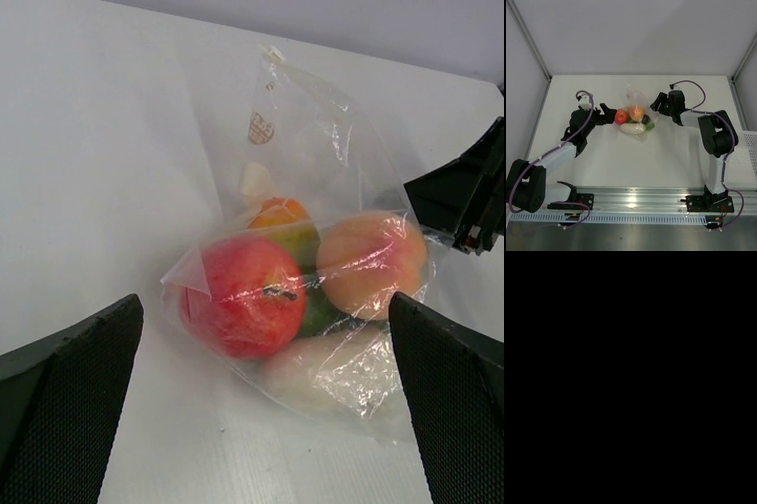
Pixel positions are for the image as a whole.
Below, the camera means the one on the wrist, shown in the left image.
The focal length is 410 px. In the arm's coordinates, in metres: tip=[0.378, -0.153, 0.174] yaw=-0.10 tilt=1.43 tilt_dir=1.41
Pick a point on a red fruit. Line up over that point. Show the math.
Red fruit: at (242, 297)
Where the gripper would land: (170, 395)
Error right in the image ~ 0.022 m
Error up in the image ~ 0.042 m
Image right, in the arm's axes = (cos(yaw), sin(yaw)) = (cos(-0.10), sin(-0.10)) = (0.995, -0.100)
Image up, in the arm's axes = (-sin(yaw), cos(yaw)) = (0.100, 0.995)
Move = error right * image right + error up * image up = 0.022 * (0.995, -0.100) + 0.042 * (0.100, 0.995) = (0.026, 0.040) m
New position = tip + move = (0.378, -0.153) + (0.026, 0.040) = (0.404, -0.113) m
Length of the move = sqrt(0.026**2 + 0.040**2) = 0.048 m
Lined up before the move (within 0.02 m)? 0.048 >= 0.02, so no
